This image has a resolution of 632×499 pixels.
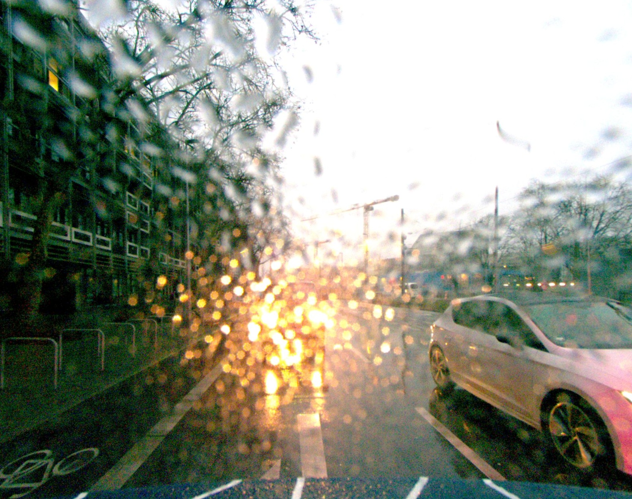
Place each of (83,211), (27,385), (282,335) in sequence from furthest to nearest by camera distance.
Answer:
(83,211) → (282,335) → (27,385)

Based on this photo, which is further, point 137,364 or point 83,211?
point 83,211

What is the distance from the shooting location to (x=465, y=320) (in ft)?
16.7

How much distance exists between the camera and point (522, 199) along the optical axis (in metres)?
71.6

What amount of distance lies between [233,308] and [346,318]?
1809 centimetres

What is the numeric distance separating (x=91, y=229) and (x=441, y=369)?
2448cm

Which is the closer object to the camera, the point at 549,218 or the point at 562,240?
the point at 549,218

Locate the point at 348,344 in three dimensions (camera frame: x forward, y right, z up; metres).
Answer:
(10.75, 0.98, -2.90)

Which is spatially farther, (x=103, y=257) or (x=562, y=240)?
(x=562, y=240)

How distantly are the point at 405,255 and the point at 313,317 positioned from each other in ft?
82.1

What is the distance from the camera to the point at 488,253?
238 ft

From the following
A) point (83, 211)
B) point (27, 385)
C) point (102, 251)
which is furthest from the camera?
point (102, 251)

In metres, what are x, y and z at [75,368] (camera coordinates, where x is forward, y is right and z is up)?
(7.79, -5.49, -2.71)

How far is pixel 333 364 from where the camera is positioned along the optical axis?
26.4 ft

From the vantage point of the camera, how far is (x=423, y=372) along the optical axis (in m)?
6.97

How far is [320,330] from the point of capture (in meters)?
9.92

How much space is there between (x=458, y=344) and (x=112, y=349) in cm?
994

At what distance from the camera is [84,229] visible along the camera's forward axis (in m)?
27.0

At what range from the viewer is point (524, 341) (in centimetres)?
526

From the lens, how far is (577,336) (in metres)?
4.46

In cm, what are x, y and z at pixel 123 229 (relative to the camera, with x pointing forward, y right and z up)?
(3060, -1633, 158)

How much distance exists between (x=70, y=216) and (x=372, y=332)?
18.7m

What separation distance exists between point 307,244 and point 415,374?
57.0 m
